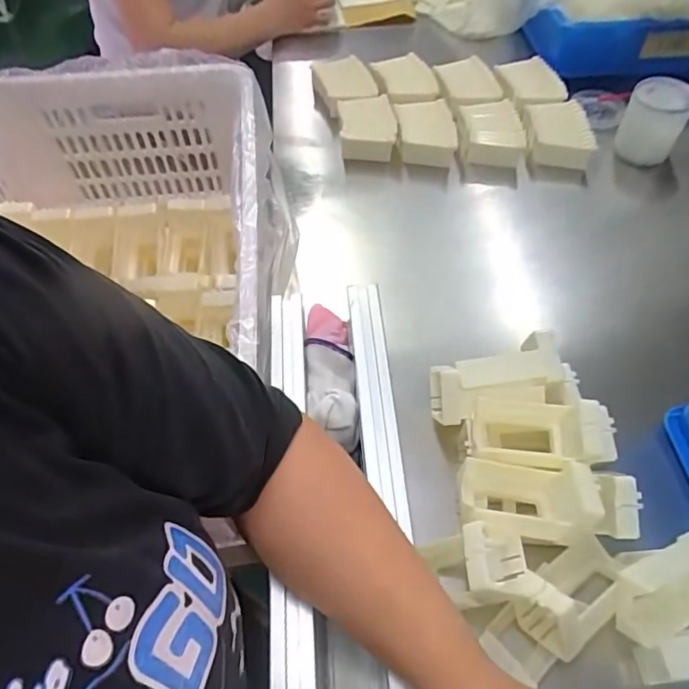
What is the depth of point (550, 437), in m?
0.48
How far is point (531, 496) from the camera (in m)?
0.43
